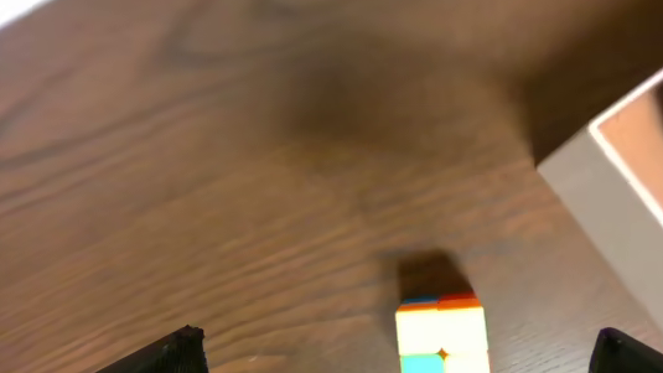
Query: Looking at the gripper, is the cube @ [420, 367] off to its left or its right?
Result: Right, judging by the image.
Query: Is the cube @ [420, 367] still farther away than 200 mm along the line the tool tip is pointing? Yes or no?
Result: No
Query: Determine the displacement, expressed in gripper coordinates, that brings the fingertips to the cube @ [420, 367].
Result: You'd move 17 mm to the right, 106 mm down and 92 mm forward.
